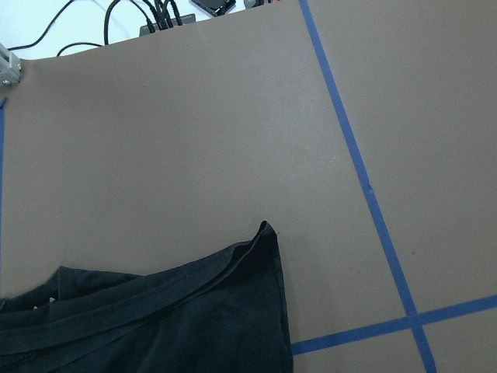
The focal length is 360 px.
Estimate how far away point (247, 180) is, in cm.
38.4
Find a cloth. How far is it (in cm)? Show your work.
Pixel: (210, 314)
Edge pixels: (15, 297), (284, 297)
Size in the image = 284 - 15 = 269 px
Real size ≈ 27.3 cm
Depth = focal length * real size / size in the image = 360 * 27.3 / 269 = 36.5 cm
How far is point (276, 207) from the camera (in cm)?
37.1
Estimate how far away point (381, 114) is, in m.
0.395
